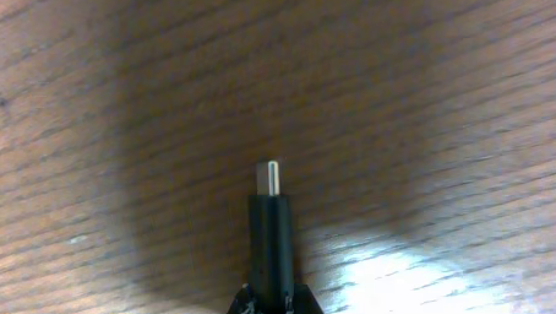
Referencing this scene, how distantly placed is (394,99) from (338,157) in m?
0.016

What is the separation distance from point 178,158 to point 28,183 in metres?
0.037

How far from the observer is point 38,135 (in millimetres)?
89

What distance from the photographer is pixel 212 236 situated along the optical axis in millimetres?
92

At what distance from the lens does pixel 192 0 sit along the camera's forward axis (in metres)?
0.081

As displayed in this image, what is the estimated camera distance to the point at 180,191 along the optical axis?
9.0 centimetres

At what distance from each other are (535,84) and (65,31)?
0.317 feet

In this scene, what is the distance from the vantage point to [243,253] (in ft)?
0.303

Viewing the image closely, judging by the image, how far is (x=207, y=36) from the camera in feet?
0.269

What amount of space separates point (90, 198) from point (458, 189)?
83 mm

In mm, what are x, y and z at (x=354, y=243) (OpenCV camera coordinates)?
(17, 20, 90)

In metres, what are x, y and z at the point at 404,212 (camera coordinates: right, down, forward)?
(0.028, 0.012, 0.088)

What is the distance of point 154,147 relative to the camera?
8.8 centimetres

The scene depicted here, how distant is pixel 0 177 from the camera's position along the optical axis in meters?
0.091

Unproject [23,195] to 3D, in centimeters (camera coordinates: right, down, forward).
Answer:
(-6.1, 0.9, 9.2)

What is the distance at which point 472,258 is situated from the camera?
3.52 inches

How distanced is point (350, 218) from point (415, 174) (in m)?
0.017

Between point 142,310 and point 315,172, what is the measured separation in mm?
56
